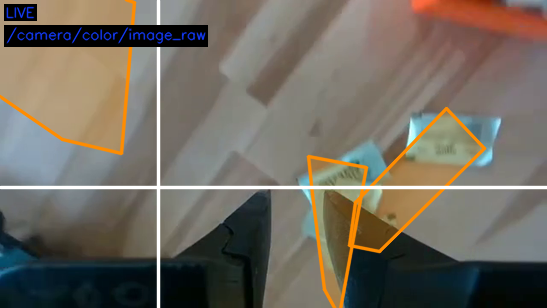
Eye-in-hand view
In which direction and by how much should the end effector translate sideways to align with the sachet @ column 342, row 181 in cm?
right by 3.9 cm
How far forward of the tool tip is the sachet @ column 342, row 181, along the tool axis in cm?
9.1 cm
